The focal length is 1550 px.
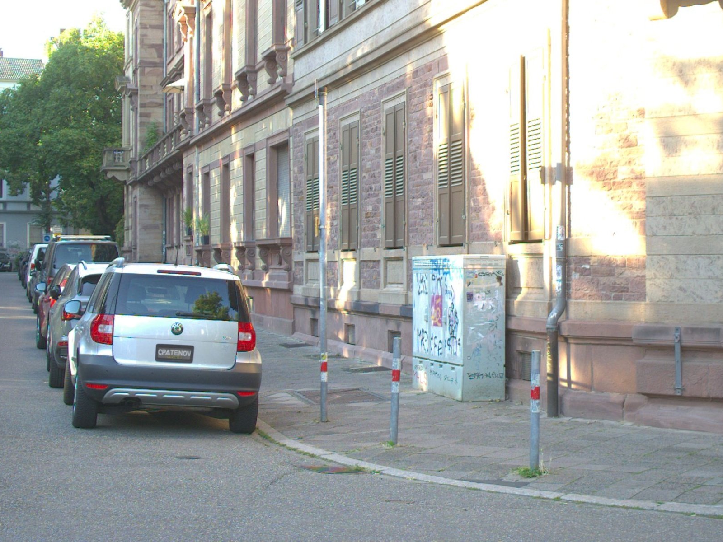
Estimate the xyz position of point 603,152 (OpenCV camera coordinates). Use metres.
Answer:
(2.38, -1.16, 15.26)

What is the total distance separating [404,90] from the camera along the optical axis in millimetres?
22423

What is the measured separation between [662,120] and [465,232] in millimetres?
5080

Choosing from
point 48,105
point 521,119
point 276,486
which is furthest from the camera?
point 48,105

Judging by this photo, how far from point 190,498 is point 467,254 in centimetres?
941

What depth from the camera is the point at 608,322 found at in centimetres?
1522

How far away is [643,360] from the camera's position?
1497 centimetres

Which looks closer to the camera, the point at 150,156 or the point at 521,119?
the point at 521,119

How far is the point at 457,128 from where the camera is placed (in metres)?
19.7

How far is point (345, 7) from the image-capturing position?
2591 centimetres

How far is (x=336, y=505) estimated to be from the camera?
34.0ft

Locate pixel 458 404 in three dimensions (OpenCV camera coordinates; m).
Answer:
(1.08, 1.47, 17.21)

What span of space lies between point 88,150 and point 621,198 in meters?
61.5

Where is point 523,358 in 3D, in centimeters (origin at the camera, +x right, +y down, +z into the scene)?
(180, 97, 1724)

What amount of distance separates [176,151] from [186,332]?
40.2m

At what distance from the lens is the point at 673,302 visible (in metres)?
14.6

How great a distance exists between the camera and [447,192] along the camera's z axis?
20.2m

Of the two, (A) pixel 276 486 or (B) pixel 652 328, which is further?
(B) pixel 652 328

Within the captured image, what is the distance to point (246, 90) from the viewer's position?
36352mm

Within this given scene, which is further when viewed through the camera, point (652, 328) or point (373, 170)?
point (373, 170)

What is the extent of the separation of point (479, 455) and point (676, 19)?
178 inches

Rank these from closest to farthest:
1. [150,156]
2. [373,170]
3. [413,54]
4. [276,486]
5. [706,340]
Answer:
[276,486] → [706,340] → [413,54] → [373,170] → [150,156]

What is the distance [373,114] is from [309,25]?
5567 millimetres
